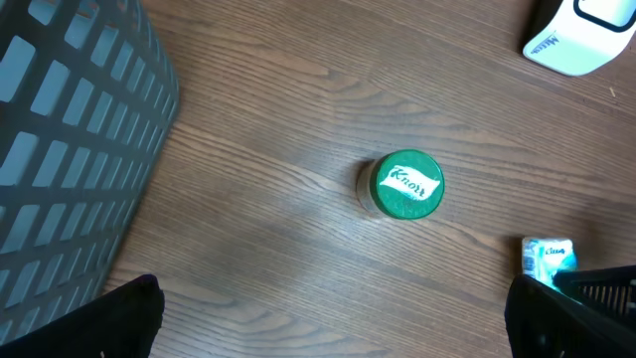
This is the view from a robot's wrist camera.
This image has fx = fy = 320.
Seen from the camera, of the point at (69, 186) and the point at (226, 227) the further one is the point at (226, 227).
The depth at the point at (443, 203) is 0.39 m.
Of the two, the point at (51, 64) and the point at (198, 339), the one nearest the camera is the point at (51, 64).
From the lens, the point at (233, 242) is about 0.36 m away.
